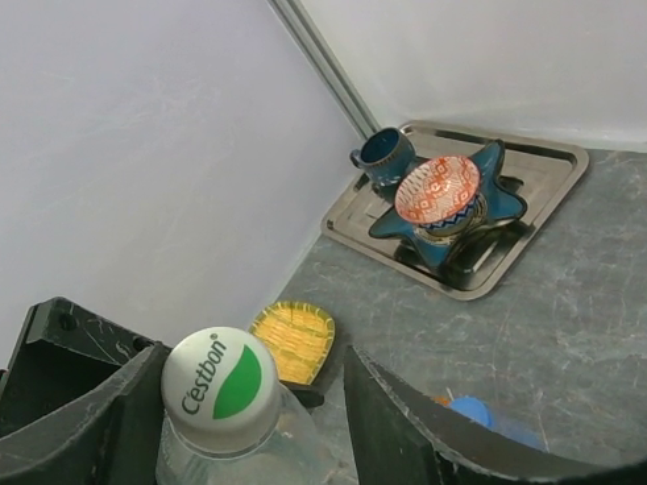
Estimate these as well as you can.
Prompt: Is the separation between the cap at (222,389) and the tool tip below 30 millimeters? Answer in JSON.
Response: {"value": true}

